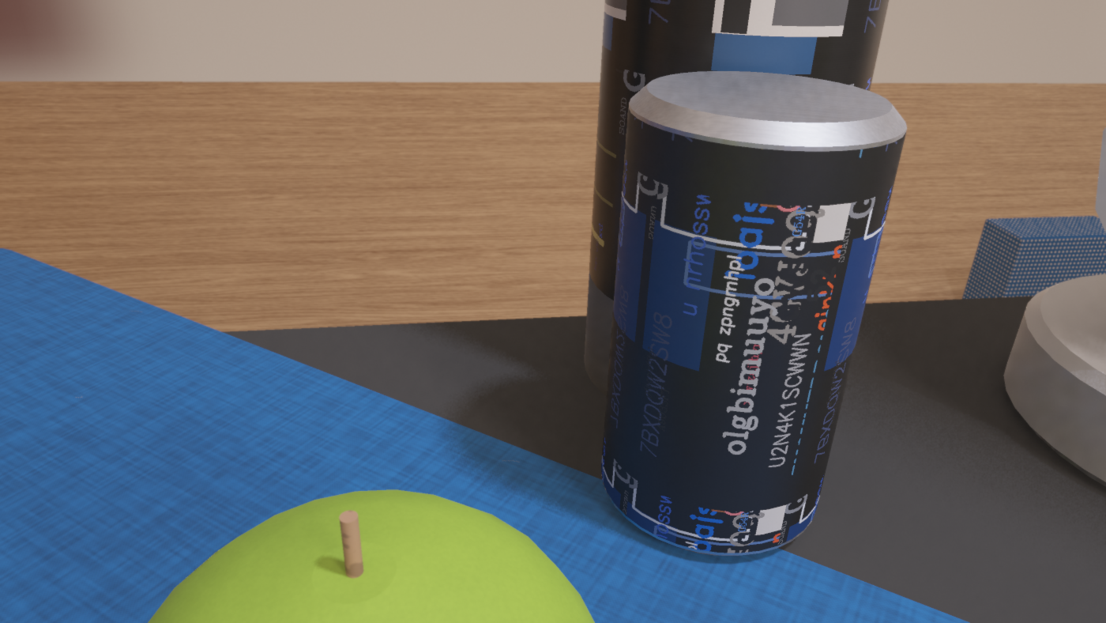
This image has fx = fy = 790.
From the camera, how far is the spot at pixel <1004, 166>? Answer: 3283 millimetres
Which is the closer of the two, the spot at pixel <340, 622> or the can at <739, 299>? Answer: The spot at pixel <340, 622>
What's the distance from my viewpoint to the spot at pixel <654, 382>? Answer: 203 millimetres
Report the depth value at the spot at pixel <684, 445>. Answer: 205 millimetres
